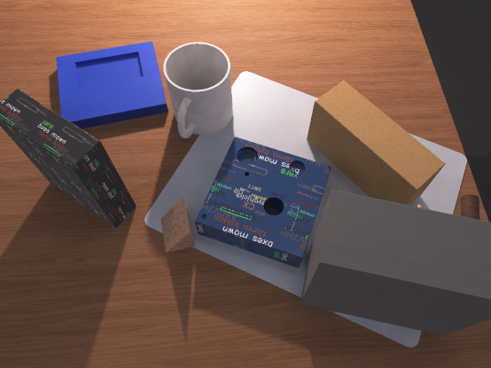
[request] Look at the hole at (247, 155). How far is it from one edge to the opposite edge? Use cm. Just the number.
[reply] 2.9
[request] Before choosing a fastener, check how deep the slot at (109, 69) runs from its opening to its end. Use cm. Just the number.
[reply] 0.6
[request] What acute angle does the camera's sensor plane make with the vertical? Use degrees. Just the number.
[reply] 62
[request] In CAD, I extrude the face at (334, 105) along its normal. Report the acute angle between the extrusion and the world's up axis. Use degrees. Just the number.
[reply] 0
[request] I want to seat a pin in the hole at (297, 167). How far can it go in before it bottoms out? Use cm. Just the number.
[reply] 0.5
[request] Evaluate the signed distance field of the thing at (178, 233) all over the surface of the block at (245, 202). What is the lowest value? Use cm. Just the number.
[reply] 0.8
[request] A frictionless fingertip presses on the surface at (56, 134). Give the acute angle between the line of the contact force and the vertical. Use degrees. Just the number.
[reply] 0
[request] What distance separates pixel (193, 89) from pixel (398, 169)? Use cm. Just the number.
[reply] 34.6
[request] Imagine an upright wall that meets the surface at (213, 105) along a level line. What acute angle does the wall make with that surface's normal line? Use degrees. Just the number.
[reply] 90
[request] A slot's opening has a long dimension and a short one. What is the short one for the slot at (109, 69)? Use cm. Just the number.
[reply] 5.5
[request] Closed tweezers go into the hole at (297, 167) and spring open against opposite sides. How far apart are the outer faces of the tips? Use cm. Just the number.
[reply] 2.2
